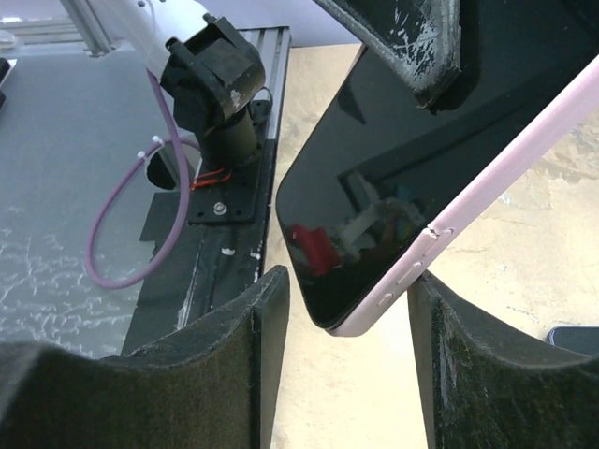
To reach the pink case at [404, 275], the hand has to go right.
